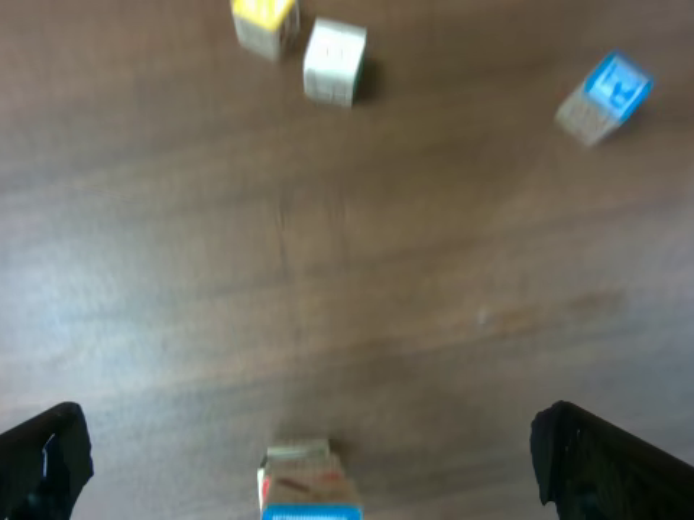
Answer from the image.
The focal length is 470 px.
> In this picture, how far from the camera is point <414, 84>? Report lengths in mm.
296
> Depth estimate for point <415, 119>, please. Report lengths in mm.
291
> What distance separates point <655, 221> from the camera? Report lengths in mm.
286
> is point <424, 474> closer than 100 mm to the camera
Reply YES or NO.
NO
> So how far away from us is point <612, 246> in this picture? Report lengths in mm.
282
> Give me the depth of point <513, 192>. Report lengths in mm.
285
